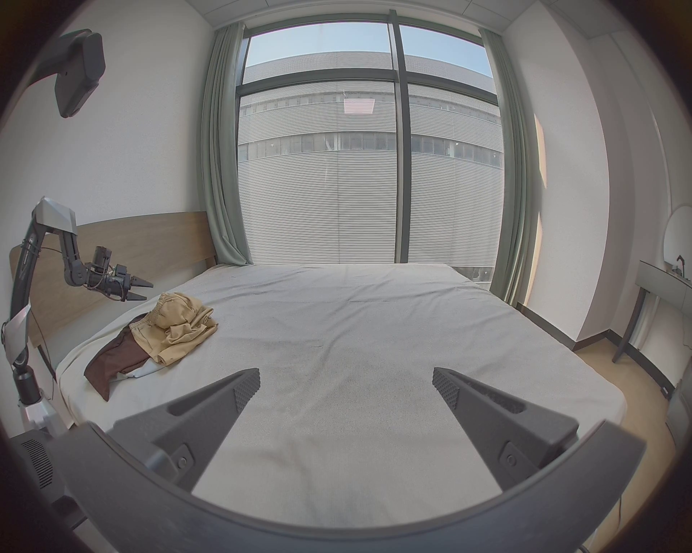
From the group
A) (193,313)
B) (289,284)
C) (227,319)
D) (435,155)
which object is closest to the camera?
(193,313)

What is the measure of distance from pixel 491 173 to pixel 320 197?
155.0 centimetres

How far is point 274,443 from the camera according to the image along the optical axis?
9.94 inches

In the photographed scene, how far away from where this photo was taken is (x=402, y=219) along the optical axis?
4.579 feet

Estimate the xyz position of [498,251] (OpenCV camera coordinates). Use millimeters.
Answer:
(1353, -227, 1350)

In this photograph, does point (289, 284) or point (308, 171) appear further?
point (308, 171)

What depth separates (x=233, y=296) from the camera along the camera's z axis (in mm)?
852

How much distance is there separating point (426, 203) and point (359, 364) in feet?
4.48

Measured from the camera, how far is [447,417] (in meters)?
0.28

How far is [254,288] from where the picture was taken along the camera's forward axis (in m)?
0.96

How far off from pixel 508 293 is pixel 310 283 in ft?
5.63

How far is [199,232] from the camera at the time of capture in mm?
1234

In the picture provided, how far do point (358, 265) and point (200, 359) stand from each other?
1.15 m

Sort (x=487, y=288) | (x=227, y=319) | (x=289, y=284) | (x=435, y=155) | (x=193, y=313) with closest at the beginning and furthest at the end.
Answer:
(x=193, y=313) < (x=227, y=319) < (x=289, y=284) < (x=435, y=155) < (x=487, y=288)

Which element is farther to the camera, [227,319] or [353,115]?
[353,115]

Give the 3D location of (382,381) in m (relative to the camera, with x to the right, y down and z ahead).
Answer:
(0.087, 0.242, 0.394)

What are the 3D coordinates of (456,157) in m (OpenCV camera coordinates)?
(0.930, -0.994, 1.246)

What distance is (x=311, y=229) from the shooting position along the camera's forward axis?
1527mm

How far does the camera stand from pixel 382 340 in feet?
1.79

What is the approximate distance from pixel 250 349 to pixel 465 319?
75.7 centimetres

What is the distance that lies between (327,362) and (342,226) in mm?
1246

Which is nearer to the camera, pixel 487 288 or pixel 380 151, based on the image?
pixel 380 151

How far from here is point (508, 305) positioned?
71.6 centimetres
